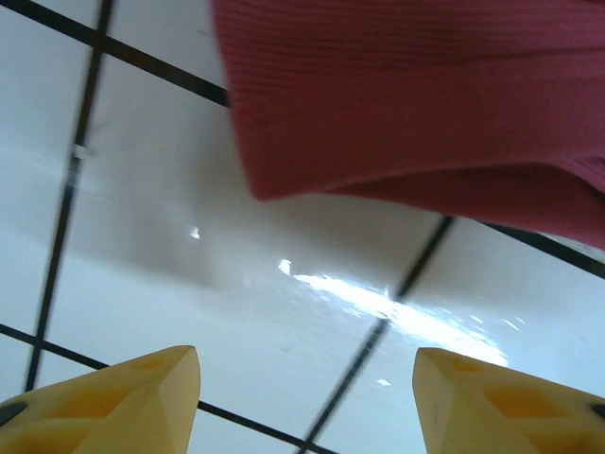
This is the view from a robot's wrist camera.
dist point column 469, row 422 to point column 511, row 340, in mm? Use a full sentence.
The real-world distance between point column 469, row 422 and point column 511, row 340 is approximately 58 mm.
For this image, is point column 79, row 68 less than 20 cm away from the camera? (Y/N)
Y
